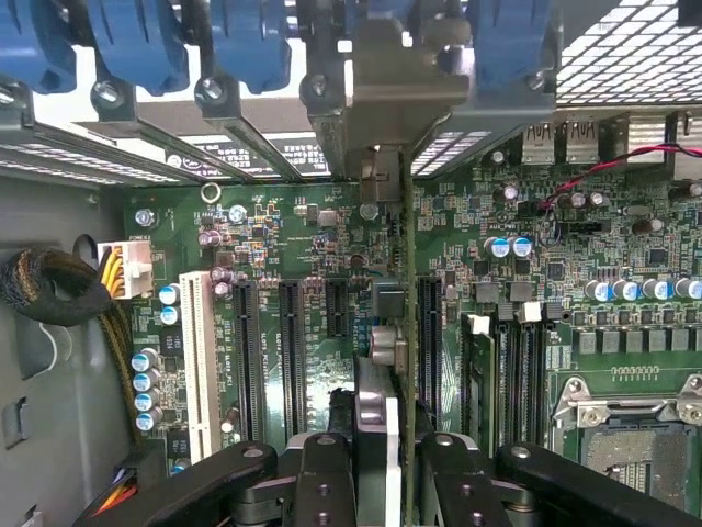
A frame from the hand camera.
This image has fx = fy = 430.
Is it the spot at <440, 478> or the CPU socket at pixel <631, 423> that's closer to the camera?
Answer: Of the spot at <440, 478> and the CPU socket at pixel <631, 423>, the lower depth value goes to the spot at <440, 478>.
Does the spot at <183, 401> or the spot at <418, 425> sit farther from the camera?
Answer: Of the spot at <183, 401> and the spot at <418, 425>, the one sitting further away is the spot at <183, 401>.
Estimate the true distance between the motherboard at pixel <318, 242> and the CPU socket at pixel <631, 423>.
Answer: The direct distance between the motherboard at pixel <318, 242> and the CPU socket at pixel <631, 423> works out to 16.5 cm.
Camera-to-motherboard at pixel <318, 242> range?
Answer: The distance from the camera to the motherboard at pixel <318, 242> is 19.2 cm.
I'd like to know the distance between the spot at <133, 302> and the spot at <418, 425>.
Answer: The Euclidean distance from the spot at <133, 302> to the spot at <418, 425> measures 14.2 cm.
